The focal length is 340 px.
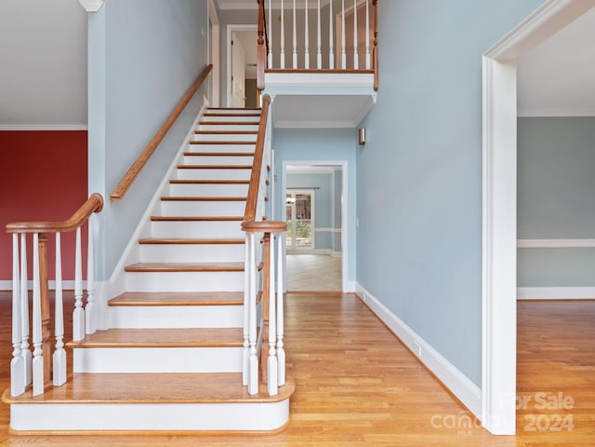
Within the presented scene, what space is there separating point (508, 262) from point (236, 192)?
2360mm

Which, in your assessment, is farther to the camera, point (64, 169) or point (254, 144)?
point (64, 169)

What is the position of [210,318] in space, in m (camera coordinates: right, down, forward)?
(-0.57, 0.62, 2.20)

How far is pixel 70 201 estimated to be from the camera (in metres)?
4.72

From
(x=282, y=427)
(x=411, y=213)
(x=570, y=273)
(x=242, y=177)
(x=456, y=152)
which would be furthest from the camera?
(x=570, y=273)

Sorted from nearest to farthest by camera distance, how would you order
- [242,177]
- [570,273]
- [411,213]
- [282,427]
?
[282,427]
[411,213]
[242,177]
[570,273]

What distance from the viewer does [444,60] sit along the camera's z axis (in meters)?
2.24

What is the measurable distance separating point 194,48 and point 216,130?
1233mm

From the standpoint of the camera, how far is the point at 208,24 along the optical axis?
550 cm

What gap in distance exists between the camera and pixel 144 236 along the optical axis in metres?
2.80

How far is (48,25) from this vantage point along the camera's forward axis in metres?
2.54

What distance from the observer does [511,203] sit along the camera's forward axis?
1.69 m

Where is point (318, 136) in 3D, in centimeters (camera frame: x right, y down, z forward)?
(30, -127, 489)

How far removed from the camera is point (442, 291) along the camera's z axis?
2281mm

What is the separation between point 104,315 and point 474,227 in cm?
231

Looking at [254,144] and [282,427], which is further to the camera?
[254,144]

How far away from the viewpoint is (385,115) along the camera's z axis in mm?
3514

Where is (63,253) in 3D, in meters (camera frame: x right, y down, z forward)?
(-3.23, 0.42, 4.64)

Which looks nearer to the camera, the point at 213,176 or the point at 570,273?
the point at 213,176

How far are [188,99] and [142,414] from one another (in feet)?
9.89

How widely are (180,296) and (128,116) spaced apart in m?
1.39

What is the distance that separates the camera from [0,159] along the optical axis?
460 centimetres

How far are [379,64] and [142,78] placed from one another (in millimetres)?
2426
